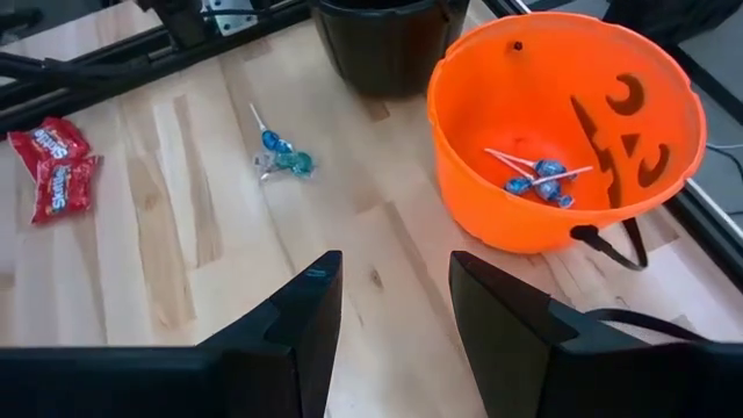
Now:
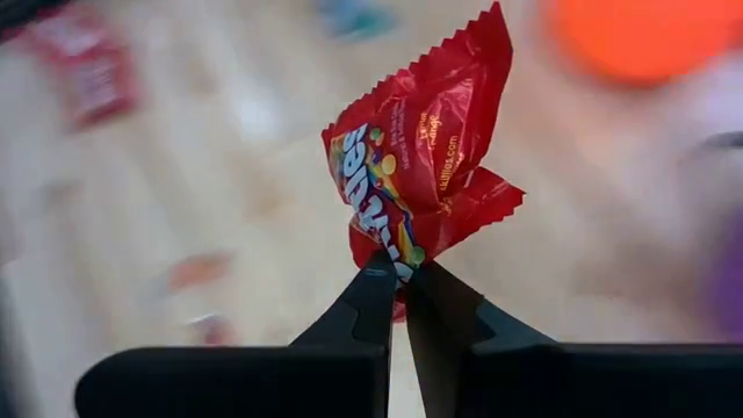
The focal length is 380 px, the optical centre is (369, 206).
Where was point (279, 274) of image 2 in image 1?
hidden
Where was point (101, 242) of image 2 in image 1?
[18, 334]
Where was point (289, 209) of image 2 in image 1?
[189, 326]
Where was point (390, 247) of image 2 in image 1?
moved
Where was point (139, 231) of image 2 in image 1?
[55, 328]
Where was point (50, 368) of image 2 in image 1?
out of view
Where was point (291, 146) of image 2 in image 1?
[206, 267]
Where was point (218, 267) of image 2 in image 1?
hidden
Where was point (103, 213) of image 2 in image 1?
[30, 306]
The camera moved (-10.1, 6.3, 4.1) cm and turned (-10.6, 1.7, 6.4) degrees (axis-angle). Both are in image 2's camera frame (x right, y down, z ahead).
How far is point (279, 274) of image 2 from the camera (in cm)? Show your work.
Match in image 1: hidden, so can't triangulate
Depth ~ 31.2 cm
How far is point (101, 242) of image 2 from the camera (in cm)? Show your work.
Match in image 1: (18, 334)
Lens distortion: small
With the camera's turn undone = (18, 334) rotated by (10.6, -1.7, -6.4) degrees = (28, 299)
Shift in x = 28 - 101 = -73 px
Pixels from centre = 28 - 369 = -341 px
Depth = (focal length * move right - pixels from centre * move ahead) / shift = (380 * (-10.1) - (-341) * 4.1) / (-73) = (-3838 - (-1398.1)) / (-73) = -2439.9 / (-73) = 33.4 cm
